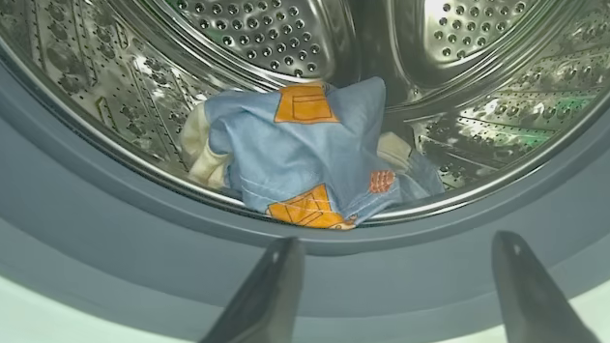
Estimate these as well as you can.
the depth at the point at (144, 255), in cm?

About 21.6 centimeters from the camera.

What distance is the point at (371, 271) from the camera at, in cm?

Roughly 21.9 centimeters from the viewpoint.

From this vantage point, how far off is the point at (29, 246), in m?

The camera is 0.190 meters from the point at (29, 246).

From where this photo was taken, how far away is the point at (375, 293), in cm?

20.9 centimeters from the camera.

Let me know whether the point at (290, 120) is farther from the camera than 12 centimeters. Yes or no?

yes

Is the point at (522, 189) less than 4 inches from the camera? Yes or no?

no

